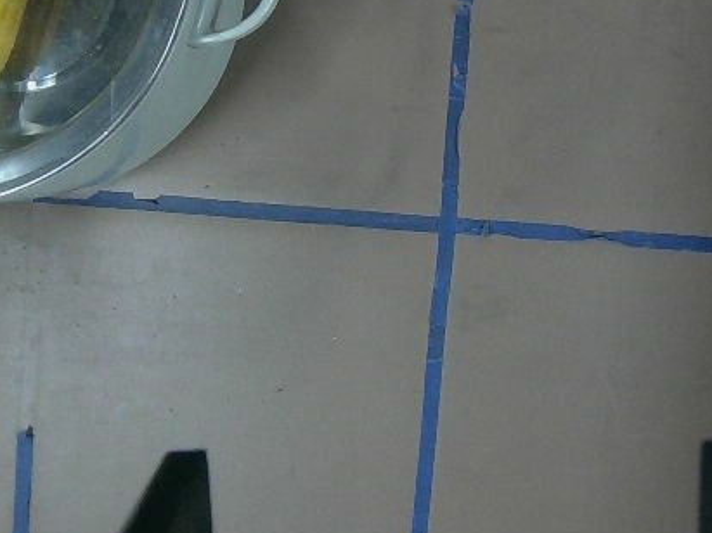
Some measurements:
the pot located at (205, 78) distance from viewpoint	40.8 cm
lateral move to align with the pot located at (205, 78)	10.6 cm to the left
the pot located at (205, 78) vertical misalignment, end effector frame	7.7 cm up
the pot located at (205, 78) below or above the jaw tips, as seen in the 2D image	above
